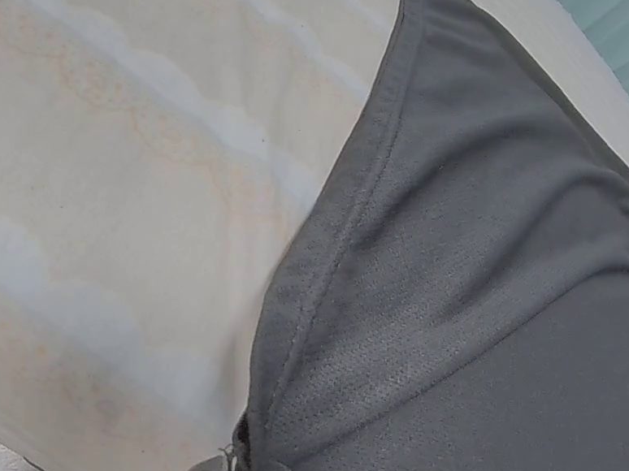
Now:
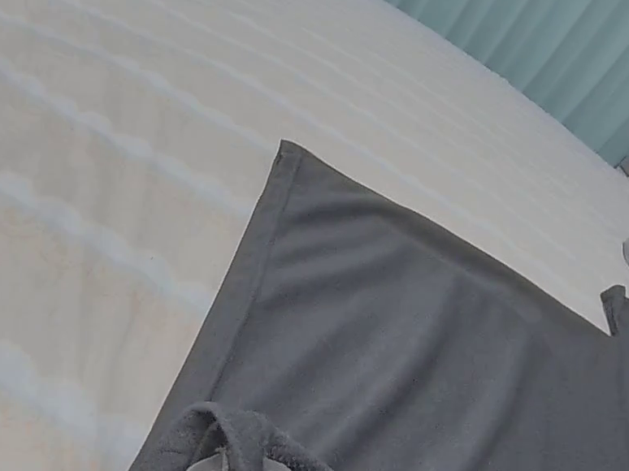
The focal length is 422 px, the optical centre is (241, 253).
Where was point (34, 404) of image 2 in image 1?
[197, 120]
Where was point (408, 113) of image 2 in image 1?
[495, 0]
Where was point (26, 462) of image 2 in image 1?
[189, 177]
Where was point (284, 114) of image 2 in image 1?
out of view
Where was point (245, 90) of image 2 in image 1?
out of view
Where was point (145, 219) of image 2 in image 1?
out of view
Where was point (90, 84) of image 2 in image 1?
out of view
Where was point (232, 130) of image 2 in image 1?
out of view
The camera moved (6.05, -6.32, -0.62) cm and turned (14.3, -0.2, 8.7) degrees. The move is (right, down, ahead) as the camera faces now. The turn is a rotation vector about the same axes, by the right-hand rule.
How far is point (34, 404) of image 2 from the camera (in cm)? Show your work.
Same point in image 1: (197, 120)
Lens distortion: too large to triangulate
Depth by eye ≈ 14.4 cm
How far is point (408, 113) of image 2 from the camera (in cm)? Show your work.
Same point in image 1: (495, 0)
Lens distortion: too large to triangulate
Depth by eye ≈ 48.6 cm
